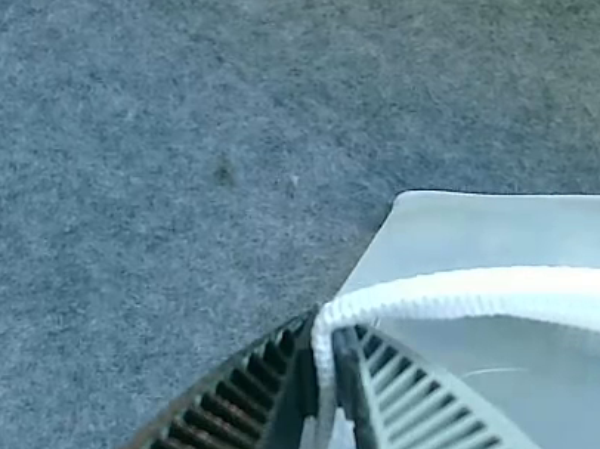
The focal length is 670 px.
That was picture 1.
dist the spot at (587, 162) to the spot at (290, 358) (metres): 0.249
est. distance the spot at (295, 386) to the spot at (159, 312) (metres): 0.193
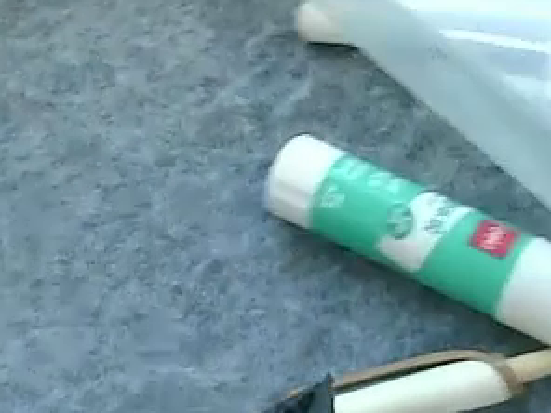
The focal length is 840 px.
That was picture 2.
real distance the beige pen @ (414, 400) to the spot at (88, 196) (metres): 0.099
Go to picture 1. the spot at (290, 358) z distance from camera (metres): 0.124
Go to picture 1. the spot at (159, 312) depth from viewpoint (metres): 0.303
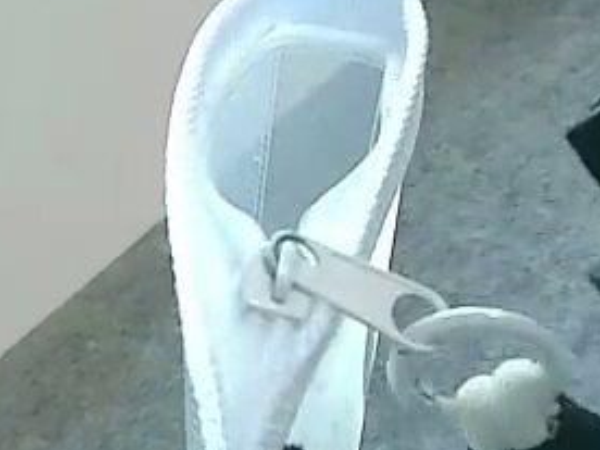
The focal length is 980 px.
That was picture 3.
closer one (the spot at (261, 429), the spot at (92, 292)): spot at (261, 429)
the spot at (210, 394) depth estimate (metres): 0.148
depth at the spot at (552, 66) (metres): 0.555
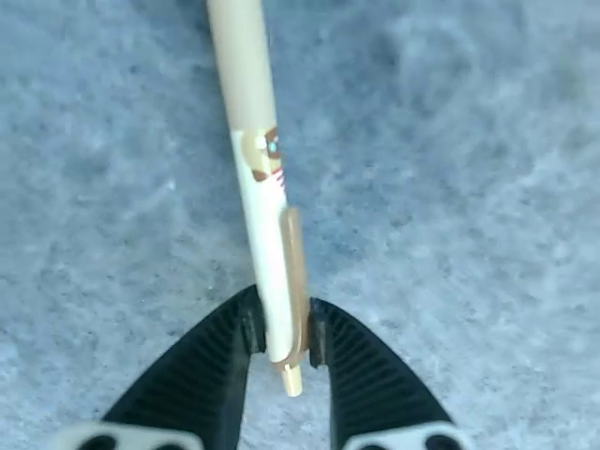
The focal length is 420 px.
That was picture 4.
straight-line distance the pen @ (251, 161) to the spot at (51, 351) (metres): 0.118
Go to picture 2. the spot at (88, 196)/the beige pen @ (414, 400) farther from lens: spot at (88, 196)
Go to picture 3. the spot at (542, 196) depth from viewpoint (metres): 0.451
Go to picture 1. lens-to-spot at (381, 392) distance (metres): 0.110
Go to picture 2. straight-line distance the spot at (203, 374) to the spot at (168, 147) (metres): 0.062
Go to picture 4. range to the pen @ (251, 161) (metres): 0.097
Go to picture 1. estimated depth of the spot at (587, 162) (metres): 0.320
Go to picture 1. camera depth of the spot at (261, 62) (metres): 0.350
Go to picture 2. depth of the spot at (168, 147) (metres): 0.221
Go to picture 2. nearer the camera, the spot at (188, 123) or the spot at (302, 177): spot at (302, 177)
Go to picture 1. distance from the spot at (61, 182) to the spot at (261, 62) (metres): 0.115
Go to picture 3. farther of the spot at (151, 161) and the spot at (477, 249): spot at (151, 161)
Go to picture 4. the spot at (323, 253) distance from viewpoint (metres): 0.126
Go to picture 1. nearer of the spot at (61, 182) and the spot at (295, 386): spot at (295, 386)
